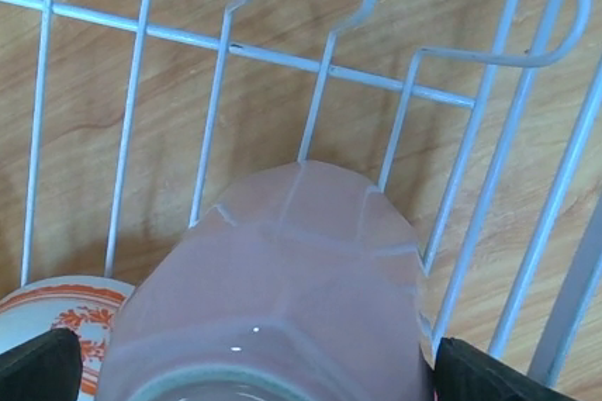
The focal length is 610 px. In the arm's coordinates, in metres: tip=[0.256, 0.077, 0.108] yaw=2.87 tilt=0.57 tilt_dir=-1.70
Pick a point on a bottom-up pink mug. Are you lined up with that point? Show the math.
Bottom-up pink mug: at (265, 374)
Spot straight below the gripper: (253, 345)
Gap right in the image ≈ 0.009 m
Gap up in the image ≈ 0.014 m (measured parallel to the ground, though from here the point appears below the landing spot)
Image right, in the arm's axes = (cos(yaw), sin(yaw)) = (cos(2.87), sin(2.87)) = (-0.963, 0.268)
Image up, in the arm's axes = (-sin(yaw), cos(yaw)) = (-0.268, -0.963)
Move = gap right × image right + gap up × image up = 0.009 × (-0.963, 0.268) + 0.014 × (-0.268, -0.963) = (-0.012, -0.011) m
Target = tip + move = (0.256, 0.077) + (-0.012, -0.011) = (0.244, 0.066) m
Distance to move = √((-0.012)² + (-0.011)²) = 0.016 m
Lined up (within 0.02 m)? 0.016 < 0.02, so yes
